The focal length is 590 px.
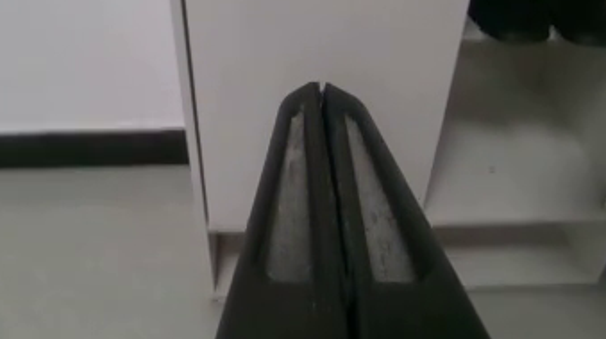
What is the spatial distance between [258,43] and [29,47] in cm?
38.9

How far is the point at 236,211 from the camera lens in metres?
0.56

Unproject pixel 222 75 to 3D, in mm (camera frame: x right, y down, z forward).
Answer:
(-63, -74, 452)

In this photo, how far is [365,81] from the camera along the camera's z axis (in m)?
0.47

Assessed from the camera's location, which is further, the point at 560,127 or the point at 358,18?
the point at 560,127

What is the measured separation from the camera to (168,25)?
0.68m

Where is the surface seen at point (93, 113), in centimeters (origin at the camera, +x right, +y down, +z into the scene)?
(-27.6, -7.4, 75.4)

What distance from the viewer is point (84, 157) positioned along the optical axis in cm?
78.7

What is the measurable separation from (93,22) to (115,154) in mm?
193

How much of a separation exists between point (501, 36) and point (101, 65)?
1.538 feet

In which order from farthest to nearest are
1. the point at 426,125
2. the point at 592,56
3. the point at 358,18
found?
the point at 592,56 → the point at 426,125 → the point at 358,18

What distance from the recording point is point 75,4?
653 mm

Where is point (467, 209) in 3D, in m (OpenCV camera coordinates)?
(0.171, 0.041, 0.623)

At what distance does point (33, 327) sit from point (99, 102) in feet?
0.93

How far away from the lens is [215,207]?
1.807 feet

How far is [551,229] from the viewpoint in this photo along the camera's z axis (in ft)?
2.43

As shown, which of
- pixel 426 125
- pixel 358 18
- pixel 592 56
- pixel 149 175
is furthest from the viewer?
pixel 149 175

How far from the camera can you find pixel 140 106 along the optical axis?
0.75 meters

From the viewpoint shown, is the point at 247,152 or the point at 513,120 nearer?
the point at 247,152

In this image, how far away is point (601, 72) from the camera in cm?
63.8

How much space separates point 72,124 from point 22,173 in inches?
4.26

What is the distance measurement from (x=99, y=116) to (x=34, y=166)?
123mm
